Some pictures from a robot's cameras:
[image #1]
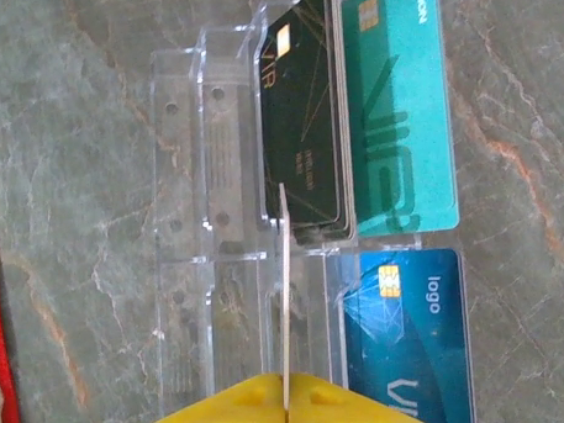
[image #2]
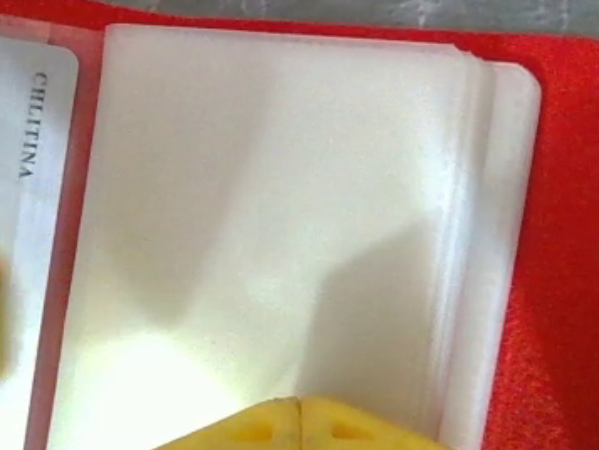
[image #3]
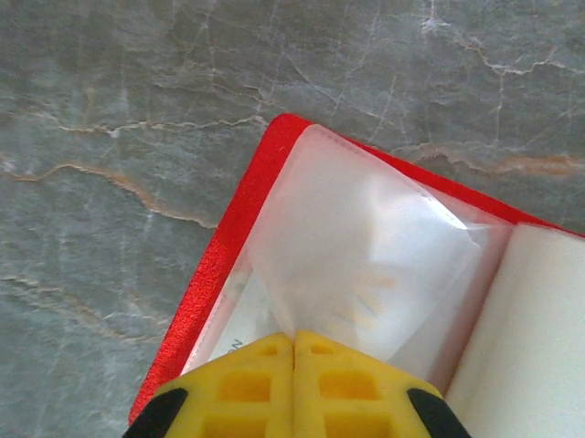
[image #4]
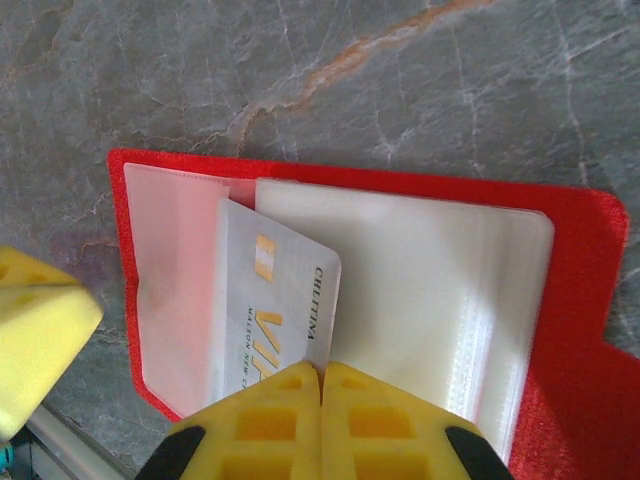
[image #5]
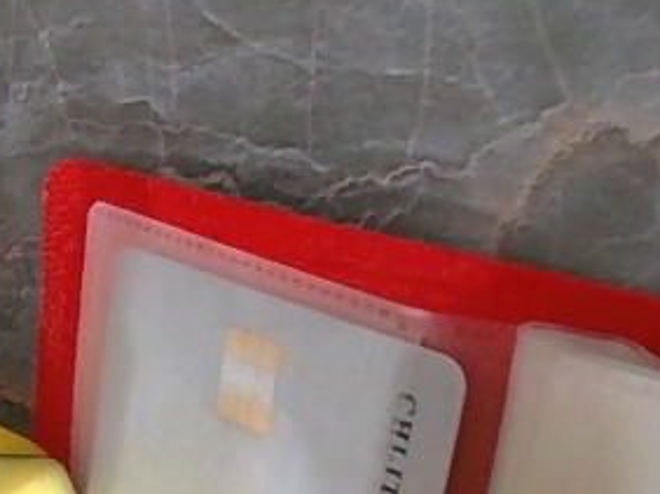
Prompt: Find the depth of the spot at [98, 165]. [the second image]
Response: 105 millimeters.

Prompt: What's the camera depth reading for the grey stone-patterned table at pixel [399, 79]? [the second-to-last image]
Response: 92 millimeters.

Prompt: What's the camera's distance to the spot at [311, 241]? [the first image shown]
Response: 182 millimeters.

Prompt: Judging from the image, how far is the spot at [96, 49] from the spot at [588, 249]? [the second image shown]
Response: 84 millimeters.

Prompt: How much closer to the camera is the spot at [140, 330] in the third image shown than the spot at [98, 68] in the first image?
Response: 145 millimeters.

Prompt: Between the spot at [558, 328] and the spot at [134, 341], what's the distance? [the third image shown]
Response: 115 millimeters.

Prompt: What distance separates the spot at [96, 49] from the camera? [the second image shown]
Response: 111 millimeters.

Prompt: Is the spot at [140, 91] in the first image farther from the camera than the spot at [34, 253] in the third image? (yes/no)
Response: Yes.

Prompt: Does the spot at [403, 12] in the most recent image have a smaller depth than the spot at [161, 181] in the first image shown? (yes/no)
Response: Yes.

